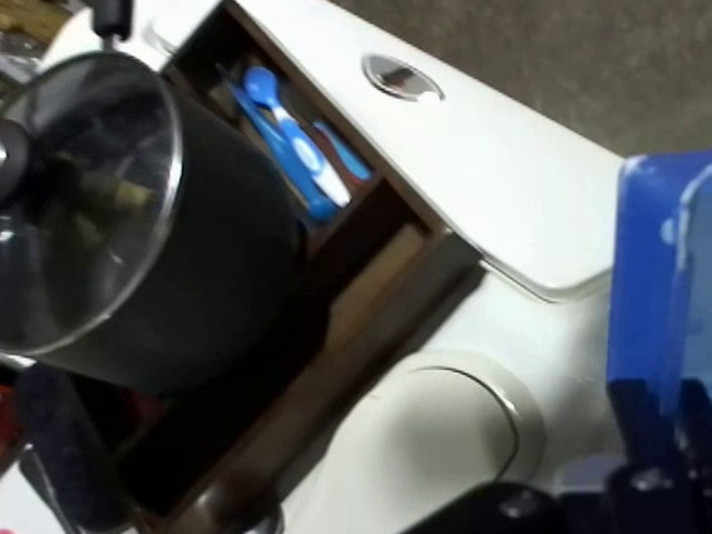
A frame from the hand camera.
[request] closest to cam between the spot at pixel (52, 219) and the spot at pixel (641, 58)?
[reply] the spot at pixel (52, 219)
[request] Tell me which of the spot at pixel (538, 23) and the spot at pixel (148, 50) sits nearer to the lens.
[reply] the spot at pixel (148, 50)
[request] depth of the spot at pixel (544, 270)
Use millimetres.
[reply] approximately 582 millimeters
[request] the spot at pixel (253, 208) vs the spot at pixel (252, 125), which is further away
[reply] the spot at pixel (252, 125)
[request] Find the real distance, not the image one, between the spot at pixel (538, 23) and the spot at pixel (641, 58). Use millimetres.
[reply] approximately 240 millimeters
